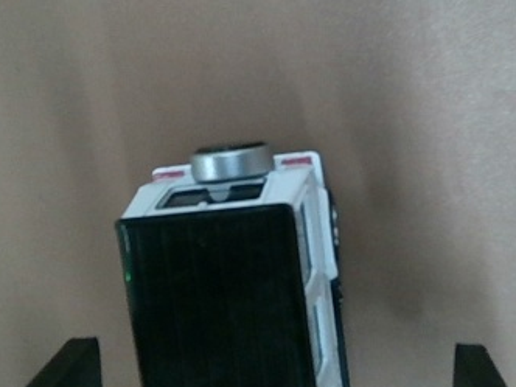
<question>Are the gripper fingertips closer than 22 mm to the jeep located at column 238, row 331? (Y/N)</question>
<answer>N.</answer>
